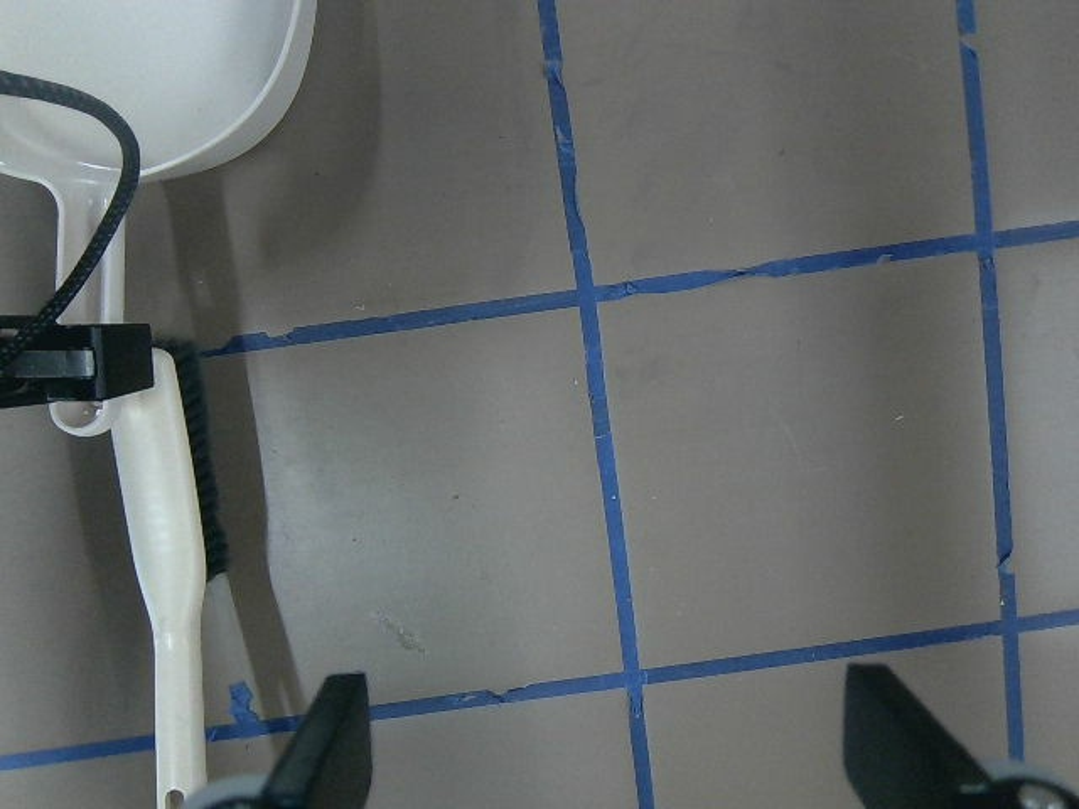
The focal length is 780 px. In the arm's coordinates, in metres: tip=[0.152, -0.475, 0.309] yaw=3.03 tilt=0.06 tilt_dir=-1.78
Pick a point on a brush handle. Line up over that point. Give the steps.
Brush handle: pixel (152, 447)
Spot straight below the gripper: (561, 473)
Error right in the picture ≈ -0.219 m
Error up in the picture ≈ 0.027 m
Picture right, in the arm's axes = (cos(yaw), sin(yaw)) = (cos(3.03), sin(3.03)) = (-0.994, 0.111)
Picture up, in the arm's axes = (-sin(yaw), cos(yaw)) = (-0.111, -0.994)
Move = error right × picture right + error up × picture up = -0.219 × (-0.994, 0.111) + 0.027 × (-0.111, -0.994) = (0.215, -0.051) m
Goal = tip + move = (0.152, -0.475) + (0.215, -0.051) = (0.367, -0.526) m
Distance to move = √(0.215² + (-0.051)²) = 0.221 m
Lined up already (within 0.02 m)? 0.221 ≥ 0.02, so no
